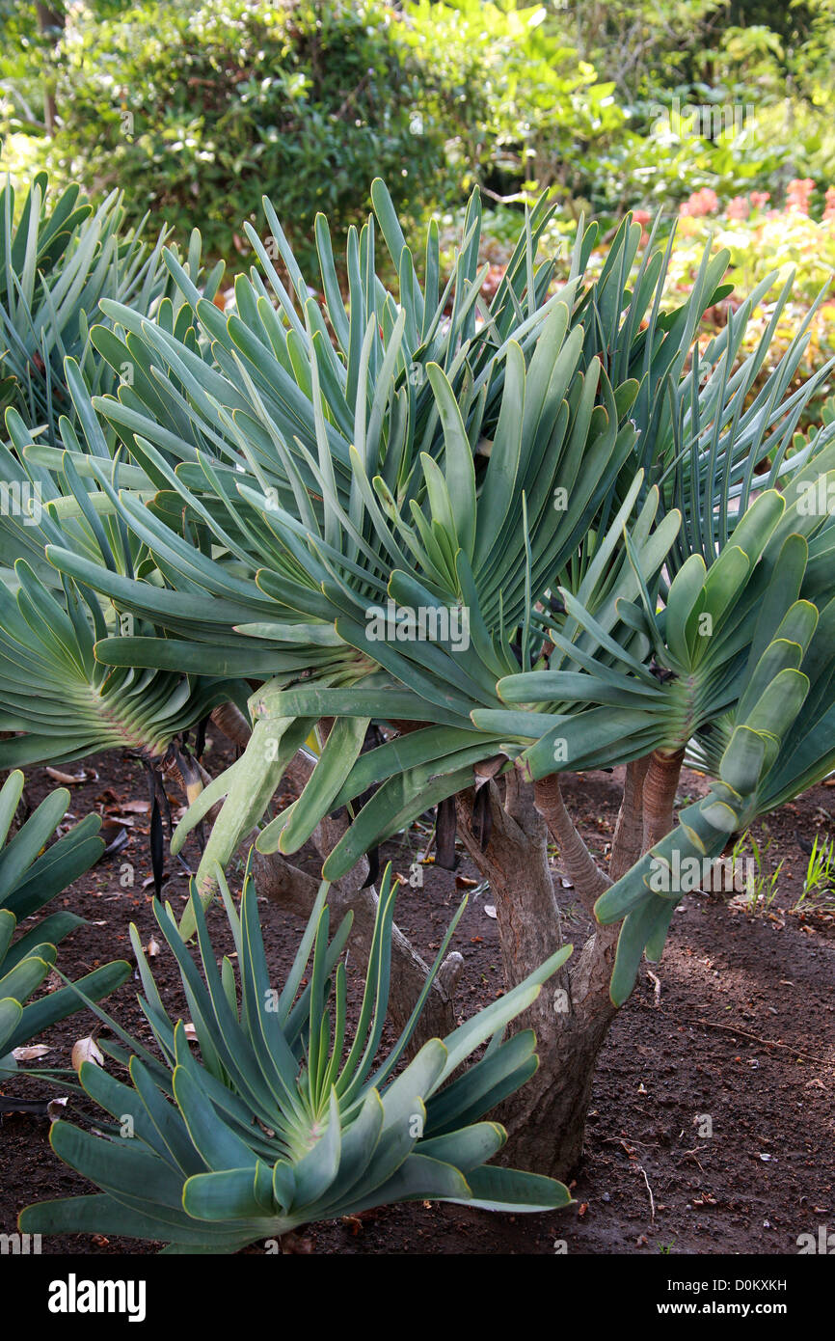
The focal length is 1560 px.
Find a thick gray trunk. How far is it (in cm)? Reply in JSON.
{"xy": [559, 999], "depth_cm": 177.5}
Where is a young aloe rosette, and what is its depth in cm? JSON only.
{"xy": [289, 1100], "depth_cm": 150.0}
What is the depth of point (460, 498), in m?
1.275
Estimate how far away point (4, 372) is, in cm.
174.5
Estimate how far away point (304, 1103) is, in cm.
150.2
